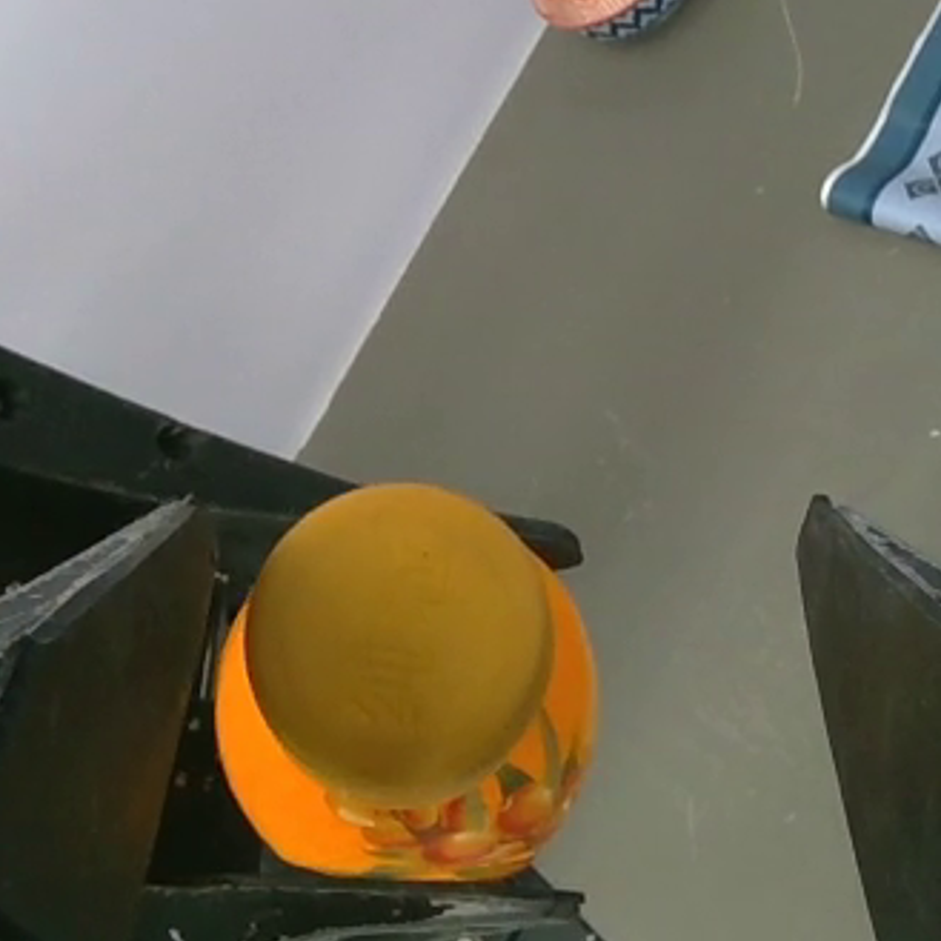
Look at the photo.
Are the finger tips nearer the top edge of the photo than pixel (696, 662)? yes
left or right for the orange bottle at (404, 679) left
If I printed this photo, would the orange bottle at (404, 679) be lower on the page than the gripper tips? yes
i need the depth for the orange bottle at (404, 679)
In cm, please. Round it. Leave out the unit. 14
